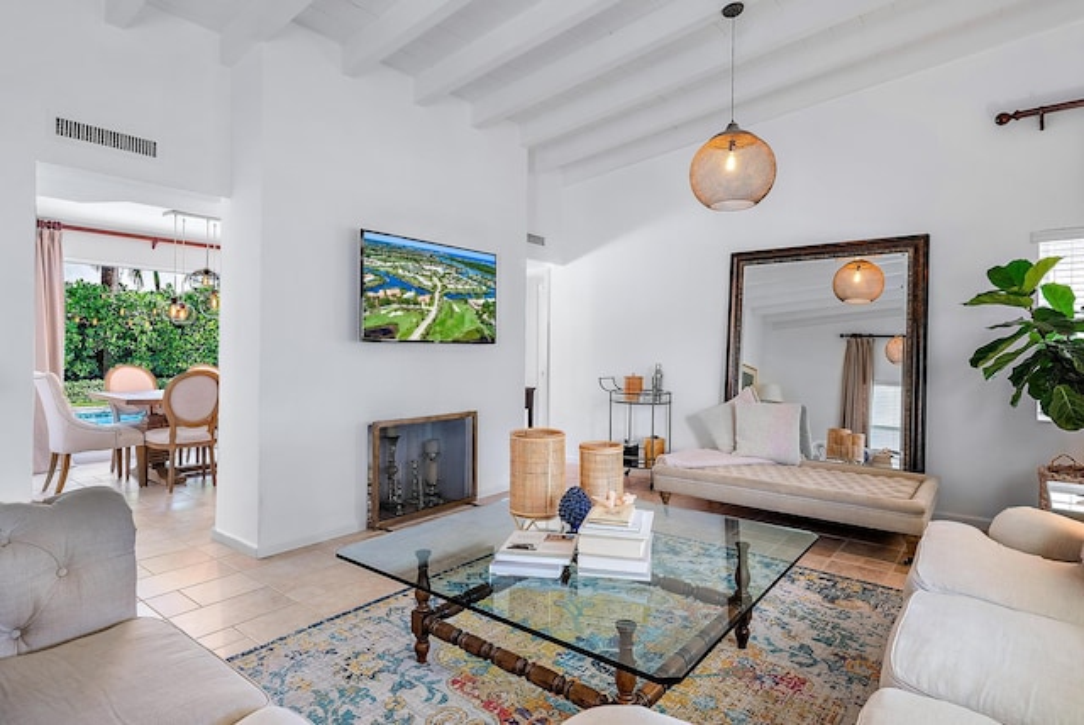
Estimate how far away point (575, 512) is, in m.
2.23
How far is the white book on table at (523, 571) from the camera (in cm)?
204.5
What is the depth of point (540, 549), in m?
2.11
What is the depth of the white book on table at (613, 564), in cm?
202.9
